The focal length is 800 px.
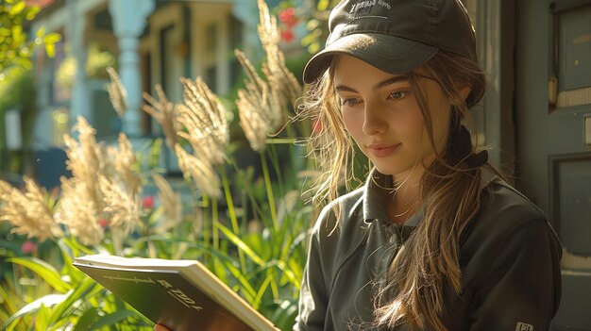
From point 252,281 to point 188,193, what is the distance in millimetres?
6813

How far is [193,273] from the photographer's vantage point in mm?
1506

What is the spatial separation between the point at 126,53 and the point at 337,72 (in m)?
9.26

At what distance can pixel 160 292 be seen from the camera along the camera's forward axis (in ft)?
5.38

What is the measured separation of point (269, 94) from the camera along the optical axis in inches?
120

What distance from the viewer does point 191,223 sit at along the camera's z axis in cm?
405

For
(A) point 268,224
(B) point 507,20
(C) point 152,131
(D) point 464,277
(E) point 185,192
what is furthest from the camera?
(C) point 152,131

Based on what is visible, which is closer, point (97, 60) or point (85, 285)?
point (85, 285)

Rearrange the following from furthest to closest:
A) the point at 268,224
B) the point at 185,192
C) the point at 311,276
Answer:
the point at 185,192
the point at 268,224
the point at 311,276

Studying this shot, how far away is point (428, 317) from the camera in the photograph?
60.2 inches

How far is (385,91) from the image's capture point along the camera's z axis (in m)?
1.62

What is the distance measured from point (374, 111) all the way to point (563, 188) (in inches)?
36.5

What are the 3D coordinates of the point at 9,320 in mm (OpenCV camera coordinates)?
(-959, 520, 2684)

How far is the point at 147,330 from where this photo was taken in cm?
283

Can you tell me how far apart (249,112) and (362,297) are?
4.65ft

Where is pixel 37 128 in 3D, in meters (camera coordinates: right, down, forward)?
(-4.76, -0.68, 14.75)

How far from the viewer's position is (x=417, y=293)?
1546 millimetres

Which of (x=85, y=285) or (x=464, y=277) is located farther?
(x=85, y=285)

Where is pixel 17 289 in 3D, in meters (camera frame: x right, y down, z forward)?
(-1.29, 0.57, 3.70)

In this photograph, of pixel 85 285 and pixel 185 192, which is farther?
pixel 185 192

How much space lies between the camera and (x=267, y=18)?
9.32 feet

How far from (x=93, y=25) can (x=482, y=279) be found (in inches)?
507

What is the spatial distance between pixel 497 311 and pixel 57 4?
13540mm
